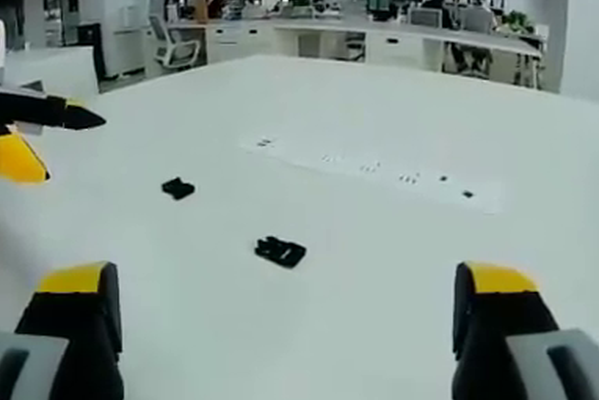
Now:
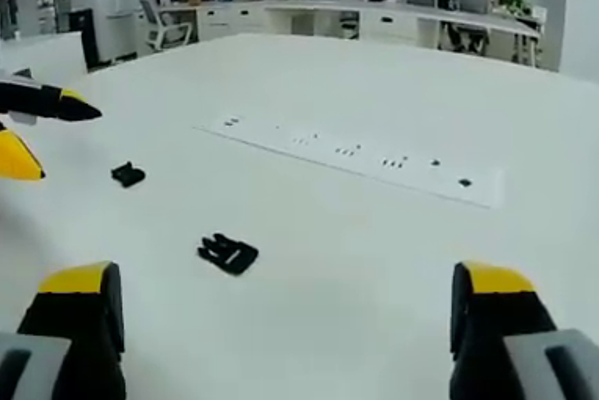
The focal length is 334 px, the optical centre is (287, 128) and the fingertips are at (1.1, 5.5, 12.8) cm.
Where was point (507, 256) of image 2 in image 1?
[510, 259]
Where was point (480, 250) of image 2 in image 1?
[484, 254]
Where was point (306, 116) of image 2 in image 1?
[324, 134]
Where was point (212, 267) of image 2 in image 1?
[250, 268]
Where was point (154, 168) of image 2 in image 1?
[201, 183]
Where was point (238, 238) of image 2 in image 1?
[284, 241]
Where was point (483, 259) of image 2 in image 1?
[486, 260]
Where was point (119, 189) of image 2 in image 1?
[169, 201]
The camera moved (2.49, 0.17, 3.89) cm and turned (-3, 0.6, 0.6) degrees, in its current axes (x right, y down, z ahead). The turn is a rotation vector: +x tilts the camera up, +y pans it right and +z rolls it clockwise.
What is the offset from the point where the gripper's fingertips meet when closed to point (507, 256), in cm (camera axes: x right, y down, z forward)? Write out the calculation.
In image 1: (510, 259)
Lens distortion: too large to triangulate
Estimated depth ~ 15.4 cm
Right of the camera ~ 12.9 cm
Down from the camera ~ 7.5 cm
Offset = (right, down, depth) - fingertips = (12.9, 7.5, 15.4) - (1.1, 5.5, 12.8) = (11.8, 2.0, 2.6) cm
Would the fingertips close on that exact spot? no
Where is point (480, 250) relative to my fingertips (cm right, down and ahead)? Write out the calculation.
In image 1: (484, 254)
Lens distortion: too large to triangulate
Estimated depth ~ 16.3 cm
Right of the camera ~ 11.4 cm
Down from the camera ~ 7.2 cm
Offset = (right, down, depth) - fingertips = (11.4, 7.2, 16.3) - (1.1, 5.5, 12.8) = (10.3, 1.7, 3.5) cm
Would the fingertips close on that exact spot? no
